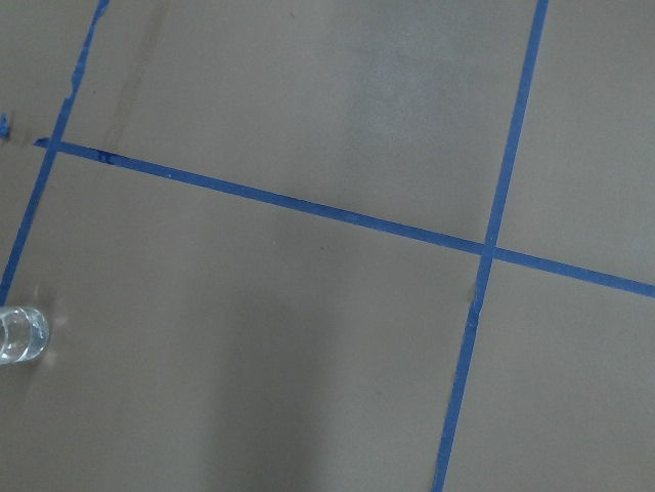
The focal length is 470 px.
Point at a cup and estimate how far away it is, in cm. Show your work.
Location: (22, 336)
Endpoints: (25, 306), (25, 362)
Apparent size = 362 - 306 = 56 px
Real size ≈ 4.6 cm
Depth = focal length × real size / apparent size = 470 × 4.6 / 56 = 38.6 cm
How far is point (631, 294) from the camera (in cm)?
39.8
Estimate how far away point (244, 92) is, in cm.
43.3
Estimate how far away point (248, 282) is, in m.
0.410
